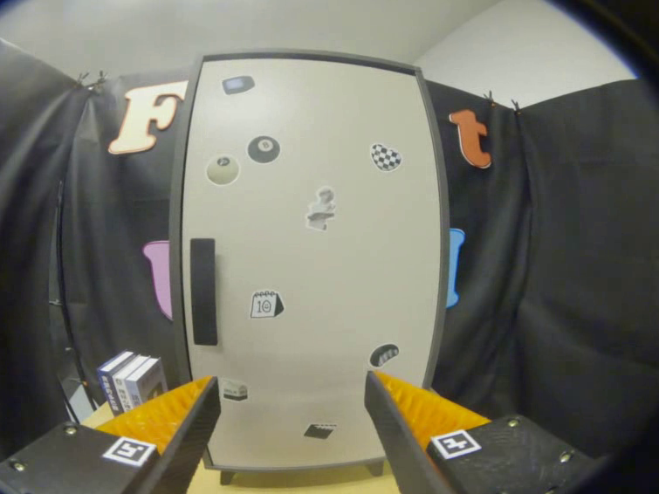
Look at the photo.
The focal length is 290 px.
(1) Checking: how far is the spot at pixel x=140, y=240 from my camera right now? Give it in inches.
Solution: 27.7 inches
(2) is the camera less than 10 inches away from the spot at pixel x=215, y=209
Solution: no
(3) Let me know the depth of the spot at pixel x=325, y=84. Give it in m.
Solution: 0.370 meters
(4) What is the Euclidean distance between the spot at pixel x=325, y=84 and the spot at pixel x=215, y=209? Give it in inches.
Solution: 10.8 inches
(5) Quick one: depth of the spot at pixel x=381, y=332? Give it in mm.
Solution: 381 millimeters
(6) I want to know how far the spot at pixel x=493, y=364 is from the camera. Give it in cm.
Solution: 99.2 centimeters
